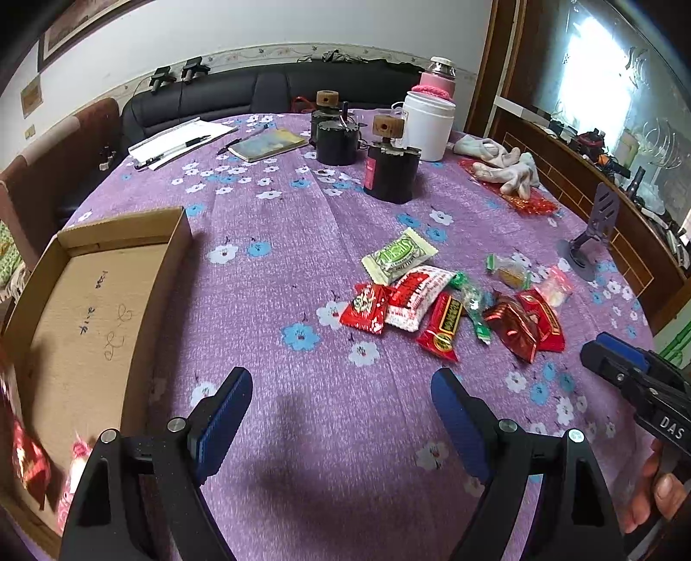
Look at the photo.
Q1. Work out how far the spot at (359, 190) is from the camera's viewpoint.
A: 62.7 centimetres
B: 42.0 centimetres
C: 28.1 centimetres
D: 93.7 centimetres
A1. C

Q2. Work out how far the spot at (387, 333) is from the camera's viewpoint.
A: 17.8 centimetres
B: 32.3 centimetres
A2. A

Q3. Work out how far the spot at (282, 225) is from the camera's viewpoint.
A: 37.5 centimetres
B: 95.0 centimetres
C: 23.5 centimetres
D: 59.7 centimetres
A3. C

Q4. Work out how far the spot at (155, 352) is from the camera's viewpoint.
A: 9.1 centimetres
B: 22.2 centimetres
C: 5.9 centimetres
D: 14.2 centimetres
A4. D

